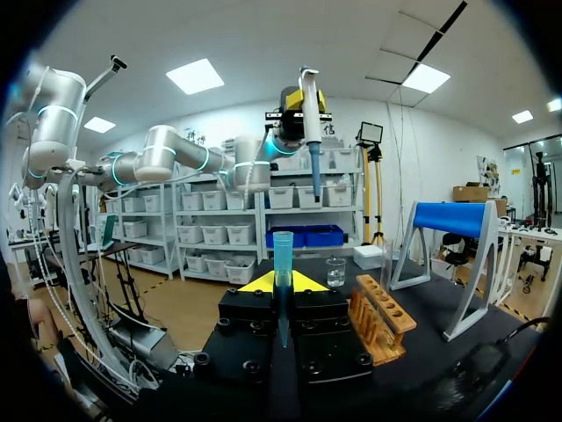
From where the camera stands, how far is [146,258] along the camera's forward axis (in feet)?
7.407

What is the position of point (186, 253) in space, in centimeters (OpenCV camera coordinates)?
(-144.2, 71.1, 238.5)

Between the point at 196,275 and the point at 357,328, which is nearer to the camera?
the point at 357,328

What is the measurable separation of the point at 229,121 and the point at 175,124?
1.135m

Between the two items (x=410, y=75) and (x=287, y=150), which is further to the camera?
(x=410, y=75)

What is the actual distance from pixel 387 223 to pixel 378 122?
157.0cm

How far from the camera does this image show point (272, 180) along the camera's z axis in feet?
8.079

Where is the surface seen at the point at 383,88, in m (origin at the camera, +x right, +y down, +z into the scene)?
(1.448, -1.716, 2.048)

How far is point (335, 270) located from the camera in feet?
1.811

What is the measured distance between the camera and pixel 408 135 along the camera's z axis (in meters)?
2.403

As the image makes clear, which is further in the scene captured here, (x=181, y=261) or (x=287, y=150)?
(x=181, y=261)

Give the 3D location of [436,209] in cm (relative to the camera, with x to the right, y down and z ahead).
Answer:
(38.2, 1.2, 35.1)

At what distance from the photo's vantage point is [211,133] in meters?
2.635

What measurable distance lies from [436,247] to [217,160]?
3298 mm

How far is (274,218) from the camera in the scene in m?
2.583

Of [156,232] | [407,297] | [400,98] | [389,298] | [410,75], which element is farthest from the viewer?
[156,232]

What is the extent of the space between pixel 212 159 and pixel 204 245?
170.7 cm

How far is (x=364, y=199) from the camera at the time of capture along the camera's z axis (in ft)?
6.067

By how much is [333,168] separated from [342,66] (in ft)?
4.310

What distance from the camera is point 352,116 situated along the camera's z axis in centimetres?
247.1

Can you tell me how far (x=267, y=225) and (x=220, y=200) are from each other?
640 mm

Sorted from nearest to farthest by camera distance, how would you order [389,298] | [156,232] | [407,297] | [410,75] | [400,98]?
1. [389,298]
2. [407,297]
3. [410,75]
4. [400,98]
5. [156,232]

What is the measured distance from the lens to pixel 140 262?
2.282m
